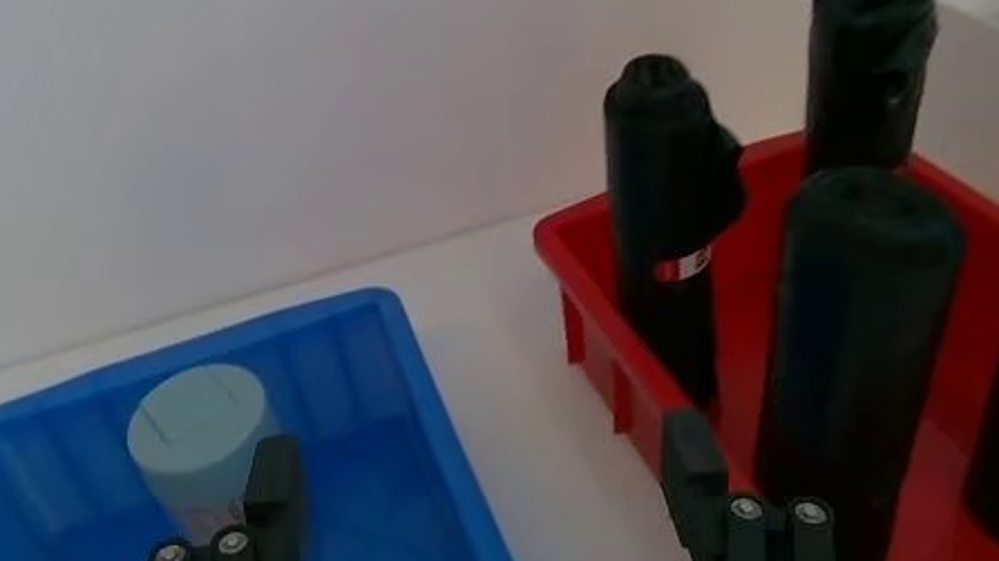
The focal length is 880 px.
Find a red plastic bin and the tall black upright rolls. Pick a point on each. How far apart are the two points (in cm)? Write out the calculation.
Red plastic bin: at (588, 307), depth ≈ 34.8 cm
Tall black upright rolls: at (667, 164), depth ≈ 30.1 cm
Gap in the image plane ≈ 6.0 cm
Depth gap = 34.8 - 30.1 = 4.7 cm
Total distance = √(gap in the image plane² + depth gap²) = √(6.0² + 4.7²) = 7.6 cm
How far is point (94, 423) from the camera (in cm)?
34.7
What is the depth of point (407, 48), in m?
0.447
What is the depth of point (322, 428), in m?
0.388
